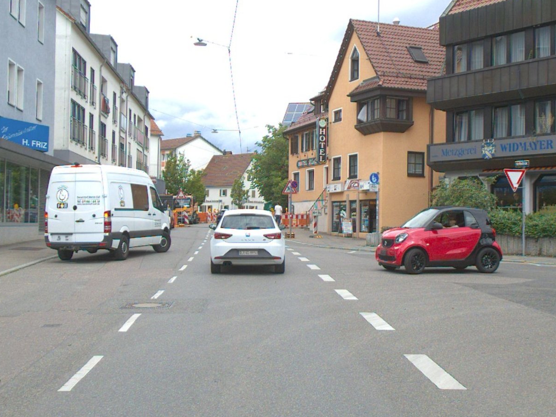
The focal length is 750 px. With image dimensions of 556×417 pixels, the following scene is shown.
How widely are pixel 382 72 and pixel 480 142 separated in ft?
32.5

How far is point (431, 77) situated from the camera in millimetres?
40889

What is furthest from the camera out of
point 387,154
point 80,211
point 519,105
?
point 387,154

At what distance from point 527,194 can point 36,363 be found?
25.9 m

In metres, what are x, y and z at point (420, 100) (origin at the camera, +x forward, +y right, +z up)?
(40.42, 7.74, 5.59)

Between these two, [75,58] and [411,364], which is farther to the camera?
[75,58]

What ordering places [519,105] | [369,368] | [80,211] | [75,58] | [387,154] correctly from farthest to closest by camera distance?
1. [75,58]
2. [387,154]
3. [519,105]
4. [80,211]
5. [369,368]

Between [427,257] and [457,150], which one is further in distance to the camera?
[457,150]

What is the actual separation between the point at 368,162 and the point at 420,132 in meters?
3.22

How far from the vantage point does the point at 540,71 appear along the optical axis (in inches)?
1141

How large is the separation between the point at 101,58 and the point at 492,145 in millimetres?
29184

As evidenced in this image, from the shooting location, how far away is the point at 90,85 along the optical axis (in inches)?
1842

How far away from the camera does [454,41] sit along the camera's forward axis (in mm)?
33077

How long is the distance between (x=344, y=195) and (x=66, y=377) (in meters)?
37.3

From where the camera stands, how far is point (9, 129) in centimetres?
2633

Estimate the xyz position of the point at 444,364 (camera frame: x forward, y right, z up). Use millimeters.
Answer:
(7411, 1647, -1475)

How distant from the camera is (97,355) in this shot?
7811mm

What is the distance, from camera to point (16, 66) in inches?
1086

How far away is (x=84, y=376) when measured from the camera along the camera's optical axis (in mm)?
6800

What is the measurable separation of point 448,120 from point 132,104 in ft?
124

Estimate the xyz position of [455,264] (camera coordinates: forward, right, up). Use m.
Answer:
(17.73, 4.21, -1.25)

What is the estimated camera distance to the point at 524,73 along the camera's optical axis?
2987 centimetres

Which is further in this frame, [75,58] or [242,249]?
[75,58]
